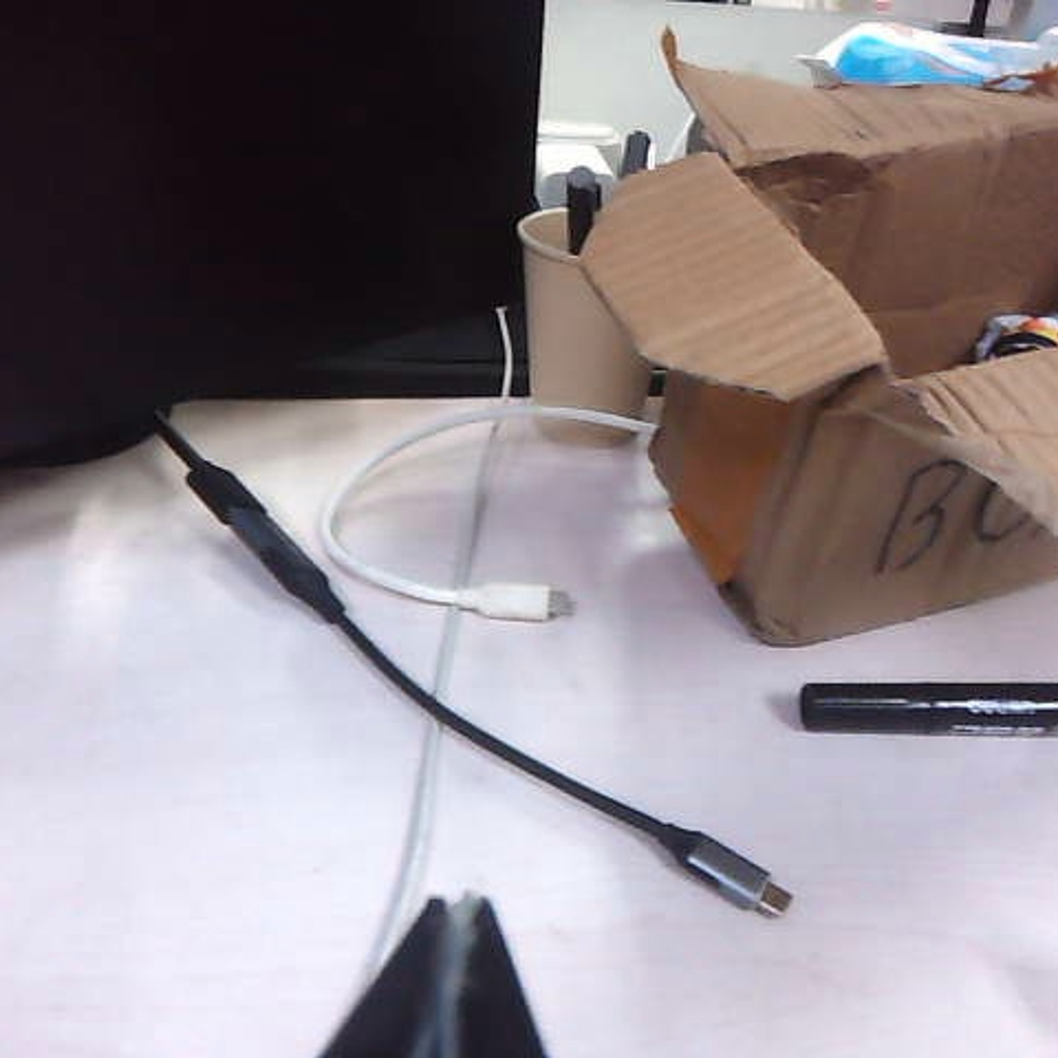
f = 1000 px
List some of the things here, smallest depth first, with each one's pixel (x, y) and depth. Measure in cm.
- black usb-c cable: [737, 878], 26.3 cm
- white usb cable: [497, 600], 35.8 cm
- brown paper cup: [578, 353], 42.9 cm
- black marker: [638, 144], 52.6 cm

